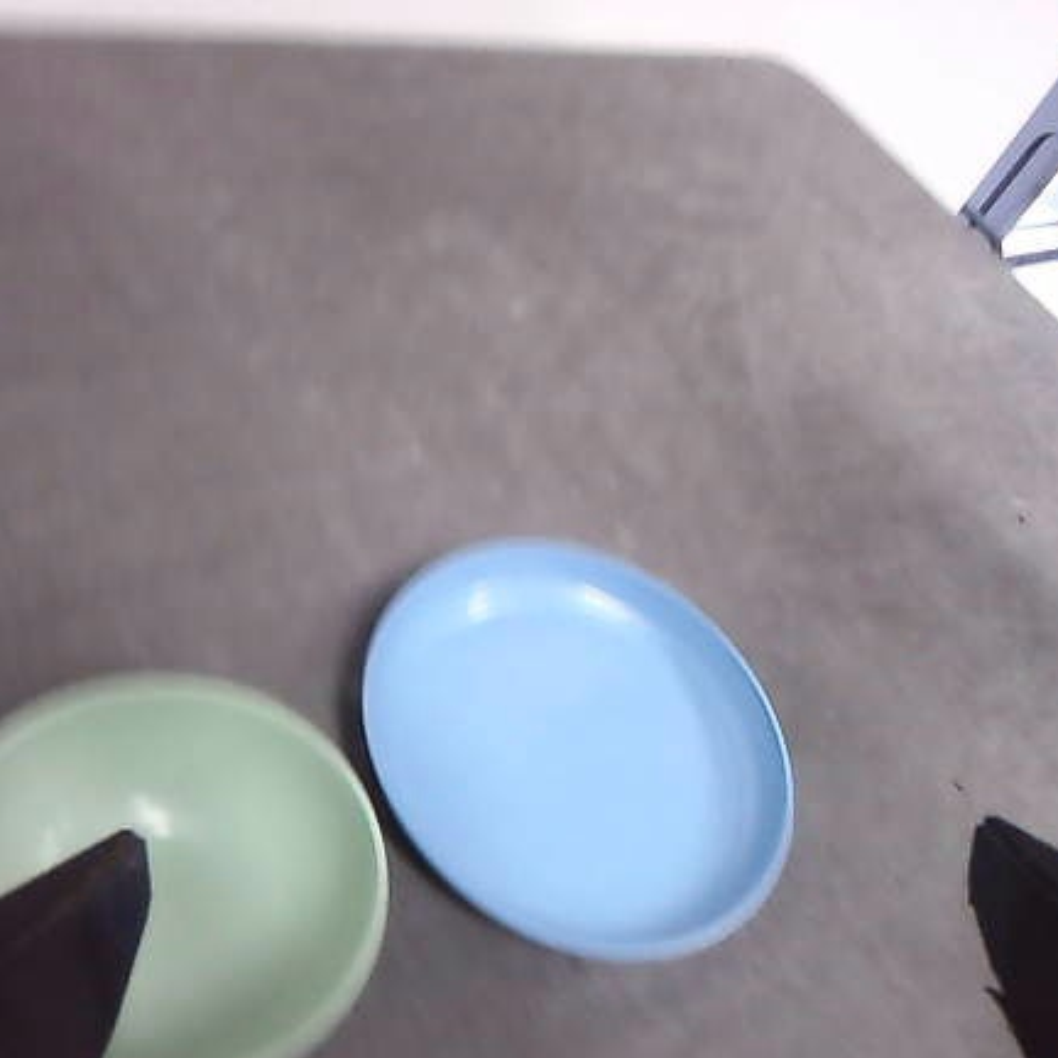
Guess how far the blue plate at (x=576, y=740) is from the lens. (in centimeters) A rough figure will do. ~49 cm
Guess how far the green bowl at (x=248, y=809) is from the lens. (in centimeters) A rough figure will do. ~40 cm
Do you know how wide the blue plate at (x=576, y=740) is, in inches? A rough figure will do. ~8 in
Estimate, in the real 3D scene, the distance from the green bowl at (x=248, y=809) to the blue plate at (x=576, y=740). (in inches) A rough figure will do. ~6 in
